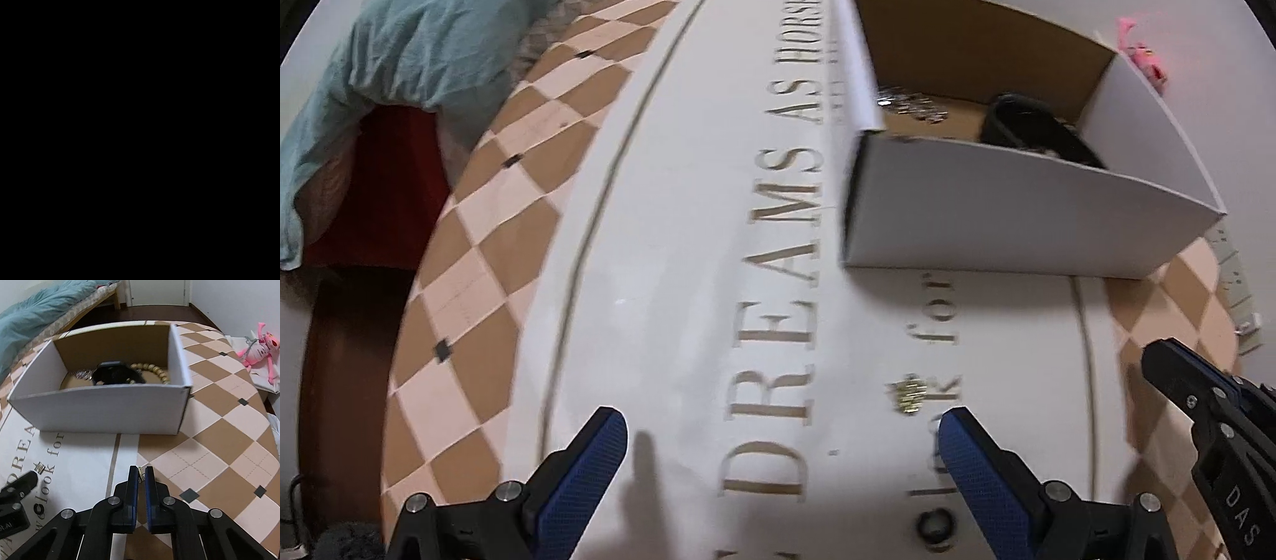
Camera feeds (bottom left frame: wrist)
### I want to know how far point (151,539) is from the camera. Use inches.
4.0 inches

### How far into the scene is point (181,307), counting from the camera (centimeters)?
176.5 centimeters

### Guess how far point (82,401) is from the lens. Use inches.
4.6 inches

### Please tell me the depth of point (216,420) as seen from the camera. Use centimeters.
16.3 centimeters

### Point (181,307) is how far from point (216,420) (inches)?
94.6 inches

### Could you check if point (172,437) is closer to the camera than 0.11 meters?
No

